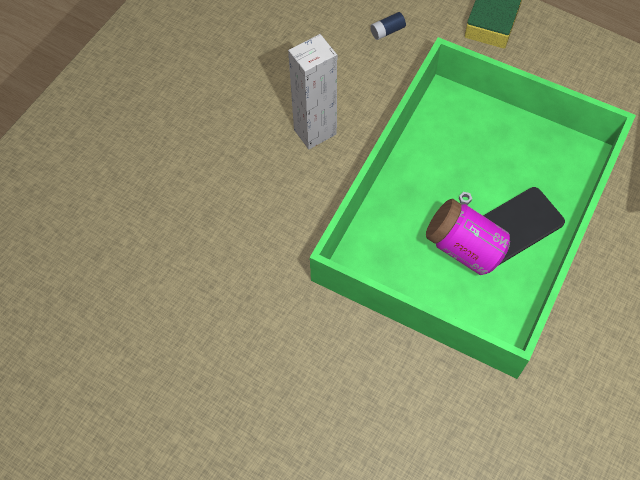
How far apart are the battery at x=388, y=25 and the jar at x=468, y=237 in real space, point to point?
16.3 inches

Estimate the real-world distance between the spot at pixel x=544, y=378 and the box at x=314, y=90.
18.9 inches

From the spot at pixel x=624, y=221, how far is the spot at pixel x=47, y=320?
31.6 inches

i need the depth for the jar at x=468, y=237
43.0 inches

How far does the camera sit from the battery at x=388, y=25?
52.3 inches

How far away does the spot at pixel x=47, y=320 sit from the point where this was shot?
45.1 inches

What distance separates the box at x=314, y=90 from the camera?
44.8 inches

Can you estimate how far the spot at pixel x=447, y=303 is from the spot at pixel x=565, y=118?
13.4 inches

